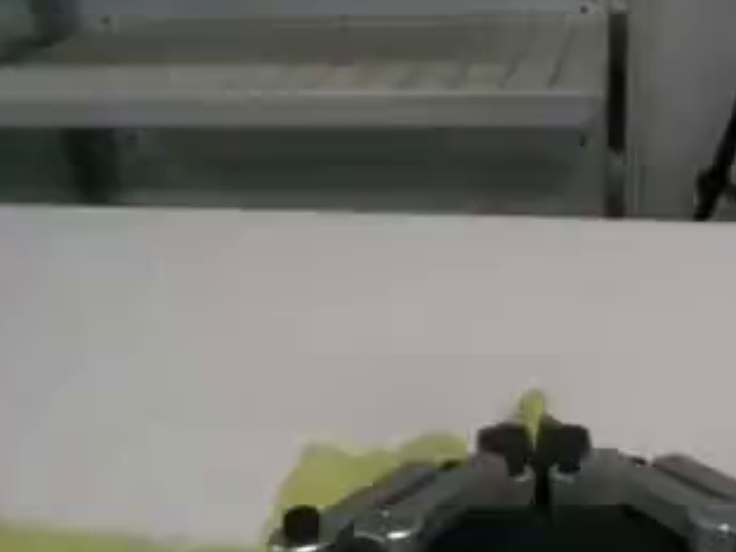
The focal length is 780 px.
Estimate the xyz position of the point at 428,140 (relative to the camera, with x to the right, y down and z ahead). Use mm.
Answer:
(99, -215, 1249)

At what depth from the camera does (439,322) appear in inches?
13.50

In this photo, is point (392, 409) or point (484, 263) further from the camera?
point (484, 263)

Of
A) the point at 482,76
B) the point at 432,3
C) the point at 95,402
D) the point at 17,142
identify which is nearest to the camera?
the point at 95,402

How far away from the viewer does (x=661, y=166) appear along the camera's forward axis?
1257 millimetres

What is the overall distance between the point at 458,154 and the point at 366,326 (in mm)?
925

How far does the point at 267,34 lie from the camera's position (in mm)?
1203

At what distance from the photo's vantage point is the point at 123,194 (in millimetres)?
1483

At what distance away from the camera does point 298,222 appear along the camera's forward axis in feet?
1.50

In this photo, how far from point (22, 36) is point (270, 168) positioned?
415 mm

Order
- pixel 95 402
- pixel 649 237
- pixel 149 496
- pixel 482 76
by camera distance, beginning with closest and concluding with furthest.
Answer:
pixel 149 496 < pixel 95 402 < pixel 649 237 < pixel 482 76

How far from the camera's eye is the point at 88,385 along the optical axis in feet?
1.12

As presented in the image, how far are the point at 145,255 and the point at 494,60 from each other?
0.64m

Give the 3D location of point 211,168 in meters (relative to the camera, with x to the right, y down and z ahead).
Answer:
(-0.256, -0.181, 1.389)

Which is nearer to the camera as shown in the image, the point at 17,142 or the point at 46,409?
the point at 46,409

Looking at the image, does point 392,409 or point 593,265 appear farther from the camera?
point 593,265

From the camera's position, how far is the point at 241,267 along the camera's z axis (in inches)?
16.40

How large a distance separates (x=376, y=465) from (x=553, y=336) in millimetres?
98

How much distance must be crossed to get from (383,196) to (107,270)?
0.90 meters

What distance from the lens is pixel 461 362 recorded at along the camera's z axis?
0.32m

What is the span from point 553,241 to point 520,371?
0.366 feet

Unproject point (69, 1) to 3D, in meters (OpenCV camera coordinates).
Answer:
(-0.473, -0.444, 1.366)

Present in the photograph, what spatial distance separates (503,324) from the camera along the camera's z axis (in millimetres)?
335
